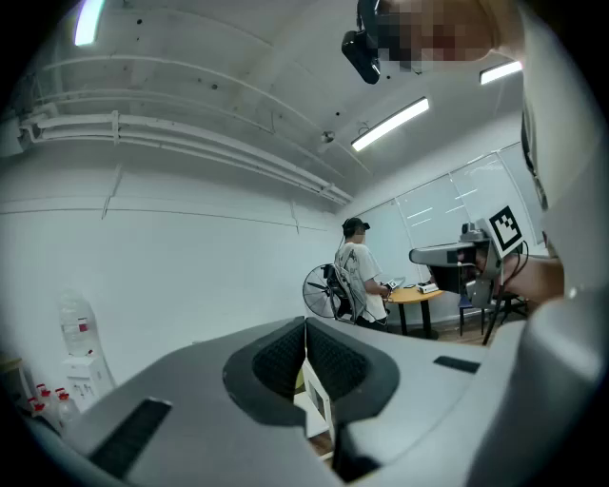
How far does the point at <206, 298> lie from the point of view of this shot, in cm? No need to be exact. 125 cm
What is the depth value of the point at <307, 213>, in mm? 2800 mm
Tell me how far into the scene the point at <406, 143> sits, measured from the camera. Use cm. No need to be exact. 223 cm
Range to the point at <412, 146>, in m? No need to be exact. 2.15 m
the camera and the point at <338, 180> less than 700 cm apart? yes
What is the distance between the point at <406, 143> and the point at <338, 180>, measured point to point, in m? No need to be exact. 1.81 m
